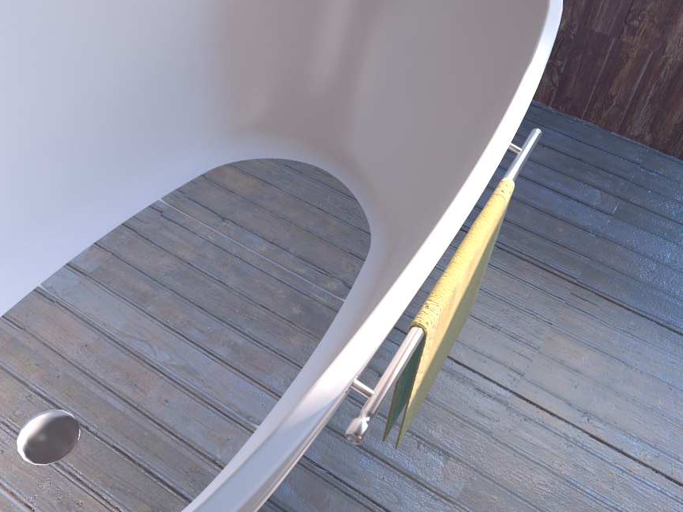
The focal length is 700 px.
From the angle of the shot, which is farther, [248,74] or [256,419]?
[248,74]

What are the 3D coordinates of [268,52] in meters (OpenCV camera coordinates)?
(-0.21, -0.58, 1.99)

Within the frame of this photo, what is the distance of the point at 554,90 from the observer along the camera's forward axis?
2276 millimetres

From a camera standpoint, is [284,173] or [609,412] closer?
[609,412]

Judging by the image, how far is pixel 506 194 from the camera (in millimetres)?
1180

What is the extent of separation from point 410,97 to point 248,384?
0.89 m

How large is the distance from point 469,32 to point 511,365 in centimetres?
81

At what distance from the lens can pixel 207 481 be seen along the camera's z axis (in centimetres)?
139

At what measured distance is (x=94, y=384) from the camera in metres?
1.51

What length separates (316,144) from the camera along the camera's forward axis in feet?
6.75

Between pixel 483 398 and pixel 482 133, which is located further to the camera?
pixel 483 398

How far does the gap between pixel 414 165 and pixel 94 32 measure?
86cm

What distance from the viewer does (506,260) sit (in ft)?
6.04

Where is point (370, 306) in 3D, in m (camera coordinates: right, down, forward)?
(0.07, 0.12, 1.63)

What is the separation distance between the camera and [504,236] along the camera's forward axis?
1.90 metres

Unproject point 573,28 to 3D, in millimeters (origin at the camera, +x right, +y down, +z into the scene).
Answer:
(694, -681, 2120)

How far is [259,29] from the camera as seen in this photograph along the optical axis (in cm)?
196

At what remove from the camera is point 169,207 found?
6.17 feet

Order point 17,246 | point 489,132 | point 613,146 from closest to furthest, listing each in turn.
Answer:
point 489,132 < point 17,246 < point 613,146

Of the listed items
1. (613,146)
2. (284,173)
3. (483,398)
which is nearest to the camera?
(483,398)

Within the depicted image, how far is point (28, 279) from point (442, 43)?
1.18 meters

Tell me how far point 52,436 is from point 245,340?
45cm

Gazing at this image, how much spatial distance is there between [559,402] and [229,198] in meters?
0.99
